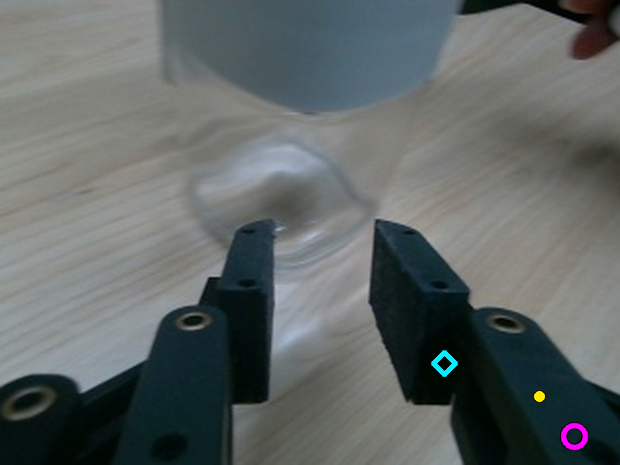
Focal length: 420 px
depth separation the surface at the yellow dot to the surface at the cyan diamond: 2.5cm
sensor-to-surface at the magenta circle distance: 5.0cm
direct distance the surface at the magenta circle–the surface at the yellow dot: 0.7cm
